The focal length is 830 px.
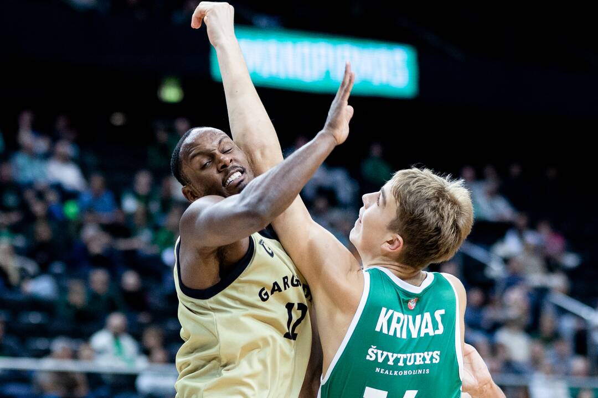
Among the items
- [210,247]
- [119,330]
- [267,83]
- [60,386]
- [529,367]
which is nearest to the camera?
[210,247]

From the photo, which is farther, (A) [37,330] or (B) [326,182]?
(B) [326,182]

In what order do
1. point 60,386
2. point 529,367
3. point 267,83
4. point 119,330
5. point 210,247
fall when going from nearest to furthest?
point 210,247
point 60,386
point 119,330
point 529,367
point 267,83

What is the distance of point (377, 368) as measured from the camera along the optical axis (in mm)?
3096

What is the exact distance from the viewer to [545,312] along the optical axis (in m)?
11.7

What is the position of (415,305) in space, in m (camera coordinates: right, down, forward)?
(0.45, 0.41, 3.20)

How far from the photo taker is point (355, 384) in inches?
122

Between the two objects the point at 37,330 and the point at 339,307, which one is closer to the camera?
the point at 339,307

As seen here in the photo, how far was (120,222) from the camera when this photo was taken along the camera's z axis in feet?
33.3

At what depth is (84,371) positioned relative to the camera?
7012 mm

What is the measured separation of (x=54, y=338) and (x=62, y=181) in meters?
2.50

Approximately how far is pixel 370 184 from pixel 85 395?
25.4ft

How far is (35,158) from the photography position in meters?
10.7

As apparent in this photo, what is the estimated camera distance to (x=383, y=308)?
10.2 ft

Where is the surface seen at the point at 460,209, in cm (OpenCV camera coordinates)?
(62, 4, 319)

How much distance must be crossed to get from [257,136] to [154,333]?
19.2 ft

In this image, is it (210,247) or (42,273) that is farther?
(42,273)

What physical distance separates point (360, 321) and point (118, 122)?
11.9 metres

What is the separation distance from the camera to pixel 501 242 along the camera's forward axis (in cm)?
1375

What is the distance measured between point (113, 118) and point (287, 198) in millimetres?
12239

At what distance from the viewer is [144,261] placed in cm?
1011

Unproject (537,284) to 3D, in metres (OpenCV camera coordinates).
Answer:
(3.59, 1.29, 12.48)

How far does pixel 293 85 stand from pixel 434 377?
1053cm
